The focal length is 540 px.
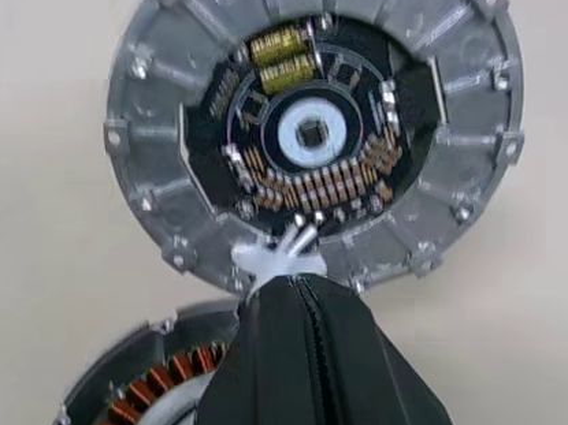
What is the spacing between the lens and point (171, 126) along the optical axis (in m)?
0.117

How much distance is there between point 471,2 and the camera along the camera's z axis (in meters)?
0.111

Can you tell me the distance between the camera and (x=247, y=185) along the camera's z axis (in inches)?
5.06

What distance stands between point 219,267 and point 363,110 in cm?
5.1

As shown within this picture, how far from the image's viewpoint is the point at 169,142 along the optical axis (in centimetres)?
11.9

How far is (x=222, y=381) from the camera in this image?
6.8 centimetres

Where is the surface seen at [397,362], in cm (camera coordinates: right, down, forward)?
(1.5, 2.0, 7.1)

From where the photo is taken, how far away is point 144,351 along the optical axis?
13.0cm

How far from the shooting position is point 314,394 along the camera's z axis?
0.212 ft

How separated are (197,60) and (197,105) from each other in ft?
0.034

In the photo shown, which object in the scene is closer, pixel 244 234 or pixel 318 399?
pixel 318 399

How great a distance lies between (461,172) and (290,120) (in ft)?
0.136

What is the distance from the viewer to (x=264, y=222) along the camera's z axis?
0.133 metres

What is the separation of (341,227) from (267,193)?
2.0cm

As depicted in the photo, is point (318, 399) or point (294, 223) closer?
point (318, 399)

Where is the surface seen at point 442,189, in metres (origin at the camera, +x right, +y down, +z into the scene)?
(0.037, -0.005, 0.131)

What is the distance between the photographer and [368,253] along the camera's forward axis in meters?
0.137

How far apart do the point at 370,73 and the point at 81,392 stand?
96 mm

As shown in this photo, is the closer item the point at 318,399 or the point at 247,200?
the point at 318,399

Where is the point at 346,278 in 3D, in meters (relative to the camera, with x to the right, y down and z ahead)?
(0.016, 0.017, 0.139)
